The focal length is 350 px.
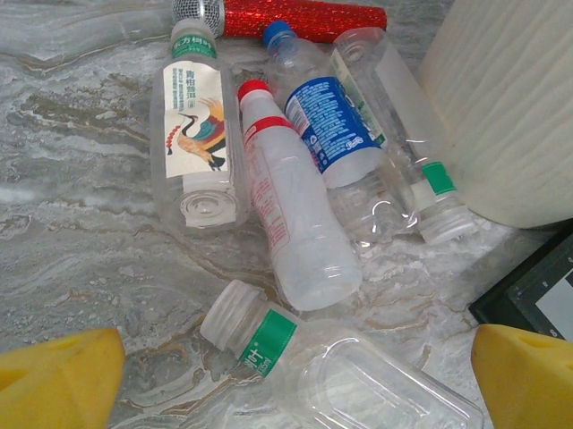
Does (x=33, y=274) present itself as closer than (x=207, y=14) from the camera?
Yes

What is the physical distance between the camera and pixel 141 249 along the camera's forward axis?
9.84 inches

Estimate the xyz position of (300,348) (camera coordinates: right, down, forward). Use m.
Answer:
(0.005, 0.074, 0.194)

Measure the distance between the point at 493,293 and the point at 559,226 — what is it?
135 millimetres

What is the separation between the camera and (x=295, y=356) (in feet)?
0.633

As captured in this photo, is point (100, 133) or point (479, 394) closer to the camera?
point (479, 394)

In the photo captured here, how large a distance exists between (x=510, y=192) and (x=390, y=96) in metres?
0.130

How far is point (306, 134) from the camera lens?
0.927 ft

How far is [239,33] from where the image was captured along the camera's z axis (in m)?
0.356

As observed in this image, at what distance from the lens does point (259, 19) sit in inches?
13.76

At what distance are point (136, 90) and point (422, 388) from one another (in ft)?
1.064

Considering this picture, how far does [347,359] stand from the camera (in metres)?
0.189

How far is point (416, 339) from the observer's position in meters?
0.261

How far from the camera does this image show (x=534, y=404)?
0.070 meters

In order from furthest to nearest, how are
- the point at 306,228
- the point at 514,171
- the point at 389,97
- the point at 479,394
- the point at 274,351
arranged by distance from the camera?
the point at 389,97
the point at 514,171
the point at 479,394
the point at 306,228
the point at 274,351

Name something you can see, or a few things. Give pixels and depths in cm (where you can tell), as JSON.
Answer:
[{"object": "bin", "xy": [510, 107], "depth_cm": 24.7}, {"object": "clear white-capped bottle", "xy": [269, 344]}, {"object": "crane-label bottle", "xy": [197, 134], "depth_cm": 23.0}]

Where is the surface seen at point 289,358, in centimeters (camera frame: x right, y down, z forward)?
(-0.1, 7.9, 19.3)

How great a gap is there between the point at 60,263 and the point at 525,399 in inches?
10.26
